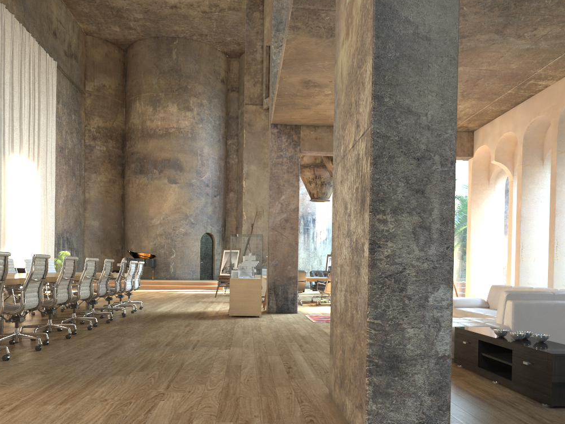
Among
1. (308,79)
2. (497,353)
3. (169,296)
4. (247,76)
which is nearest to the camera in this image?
(497,353)

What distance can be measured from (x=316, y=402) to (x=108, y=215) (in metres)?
22.6

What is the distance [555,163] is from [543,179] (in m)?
1.02

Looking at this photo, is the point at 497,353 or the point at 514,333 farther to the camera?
the point at 497,353

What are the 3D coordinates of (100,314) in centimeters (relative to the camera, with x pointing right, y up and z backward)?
(-293, -163, -788)

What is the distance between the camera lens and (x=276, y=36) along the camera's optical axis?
1066cm

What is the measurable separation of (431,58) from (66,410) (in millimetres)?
2921

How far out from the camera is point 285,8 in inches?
423

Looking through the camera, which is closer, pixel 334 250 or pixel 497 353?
pixel 334 250

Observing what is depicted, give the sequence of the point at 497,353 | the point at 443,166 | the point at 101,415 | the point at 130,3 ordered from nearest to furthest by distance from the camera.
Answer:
the point at 443,166 < the point at 101,415 < the point at 497,353 < the point at 130,3

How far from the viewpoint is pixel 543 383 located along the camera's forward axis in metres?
3.27

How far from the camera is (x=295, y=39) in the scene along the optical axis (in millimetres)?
6743

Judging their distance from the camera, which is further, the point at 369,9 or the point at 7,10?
the point at 7,10

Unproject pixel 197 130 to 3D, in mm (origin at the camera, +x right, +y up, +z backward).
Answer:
(-4022, 3792, -24237)

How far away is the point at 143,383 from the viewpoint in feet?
12.2

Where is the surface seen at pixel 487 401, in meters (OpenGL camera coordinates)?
(1.43, -1.32, -3.33)

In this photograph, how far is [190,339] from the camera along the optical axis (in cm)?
611

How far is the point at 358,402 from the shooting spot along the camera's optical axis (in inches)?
101

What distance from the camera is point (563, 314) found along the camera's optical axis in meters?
4.94

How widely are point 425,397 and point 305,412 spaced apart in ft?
2.83

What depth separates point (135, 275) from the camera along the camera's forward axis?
1043 centimetres

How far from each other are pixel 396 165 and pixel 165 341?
427cm

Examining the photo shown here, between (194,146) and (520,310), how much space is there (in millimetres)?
20660
